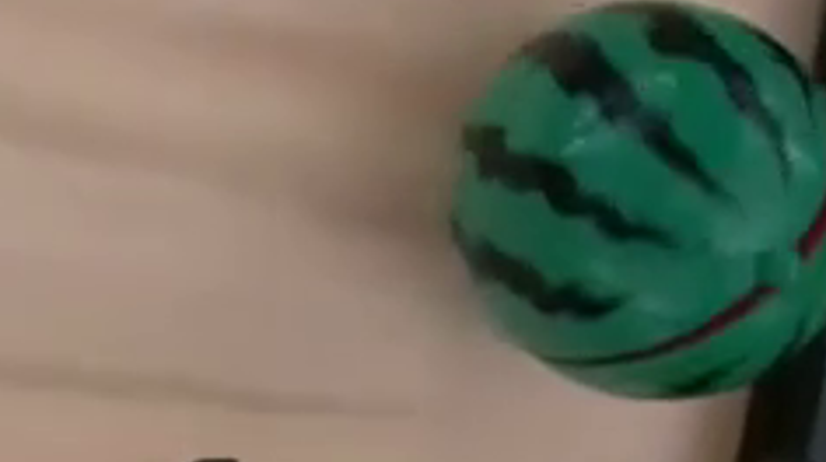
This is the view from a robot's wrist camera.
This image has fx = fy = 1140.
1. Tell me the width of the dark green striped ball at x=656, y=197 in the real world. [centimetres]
6.0 centimetres
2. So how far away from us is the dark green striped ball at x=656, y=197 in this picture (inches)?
6.1 inches
